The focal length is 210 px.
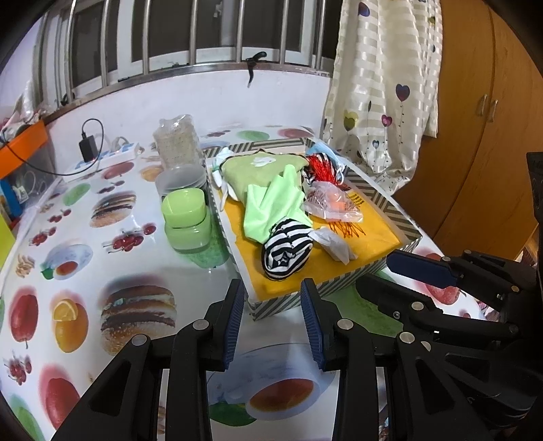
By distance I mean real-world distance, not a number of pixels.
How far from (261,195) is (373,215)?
171 mm

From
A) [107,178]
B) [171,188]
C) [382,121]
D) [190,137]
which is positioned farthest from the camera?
[382,121]

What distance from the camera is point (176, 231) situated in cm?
20.2

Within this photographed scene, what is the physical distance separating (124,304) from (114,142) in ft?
1.616

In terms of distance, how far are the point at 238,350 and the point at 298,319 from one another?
0.203 feet

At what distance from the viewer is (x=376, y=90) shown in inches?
21.48

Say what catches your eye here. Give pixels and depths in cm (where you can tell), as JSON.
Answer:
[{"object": "tabletop", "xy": [85, 271]}, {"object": "striped tray", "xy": [288, 302], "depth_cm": 17.3}]

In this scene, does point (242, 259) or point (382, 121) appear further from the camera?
point (382, 121)

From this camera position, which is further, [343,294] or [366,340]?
[343,294]

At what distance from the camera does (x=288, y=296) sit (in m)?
0.164

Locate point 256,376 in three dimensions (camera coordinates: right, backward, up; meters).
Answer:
(-0.012, -0.139, -0.118)

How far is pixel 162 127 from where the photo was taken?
23.4 cm

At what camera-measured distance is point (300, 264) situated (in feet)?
0.684

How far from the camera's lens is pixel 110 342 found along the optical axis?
137 mm

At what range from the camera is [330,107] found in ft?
2.125

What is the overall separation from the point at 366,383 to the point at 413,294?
0.067m

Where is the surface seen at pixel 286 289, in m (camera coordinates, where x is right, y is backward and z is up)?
(0.015, -0.200, -0.058)

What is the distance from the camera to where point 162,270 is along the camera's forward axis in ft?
0.687
